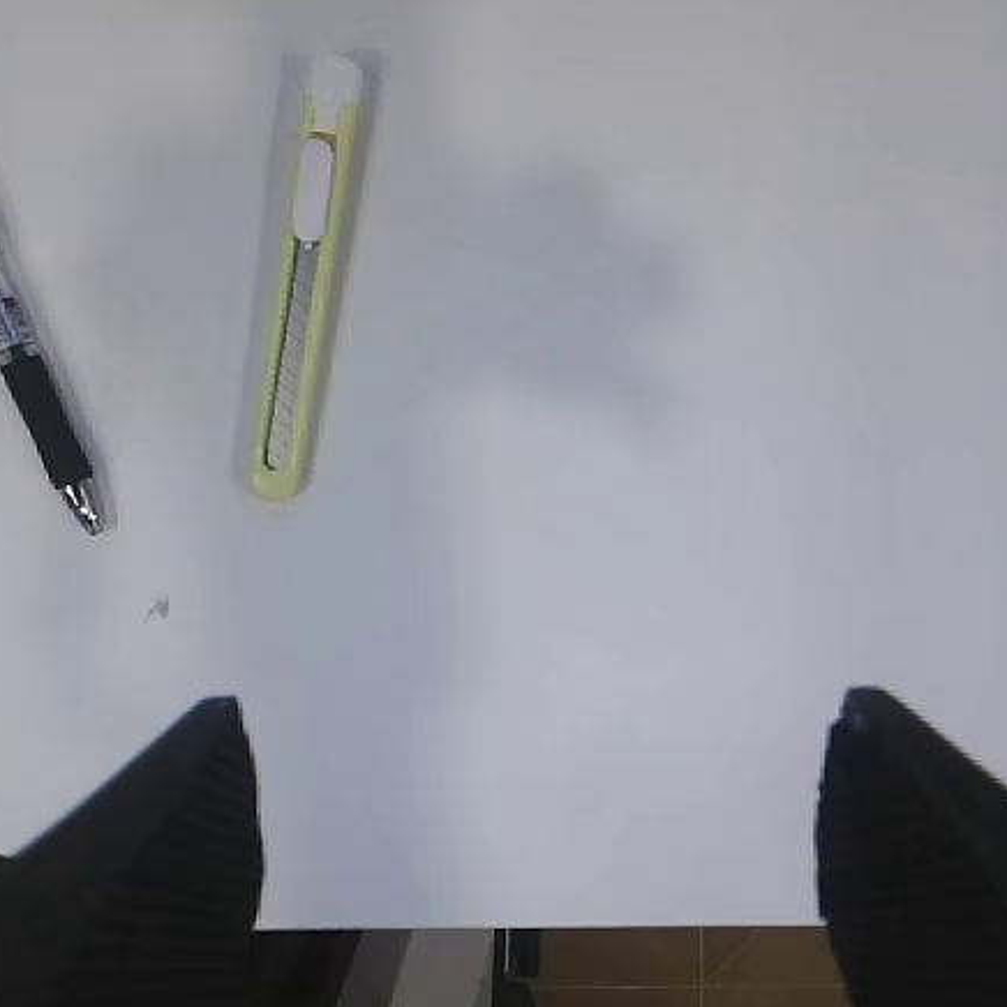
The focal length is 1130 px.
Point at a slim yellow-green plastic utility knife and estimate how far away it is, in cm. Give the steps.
Location: (303, 299)
Edge pixels: (276, 501), (338, 57)
Apparent size = √((338 − 276)² + (501 − 57)²) = 448 px
Actual size ≈ 12.7 cm
Distance from the camera = focal length × actual size ÷ apparent size = 1130 × 12.7 ÷ 448 = 32.0 cm
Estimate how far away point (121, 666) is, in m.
0.34
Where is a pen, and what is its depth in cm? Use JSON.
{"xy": [1, 317], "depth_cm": 32.1}
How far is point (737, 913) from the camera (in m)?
0.34
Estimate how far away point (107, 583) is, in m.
0.34
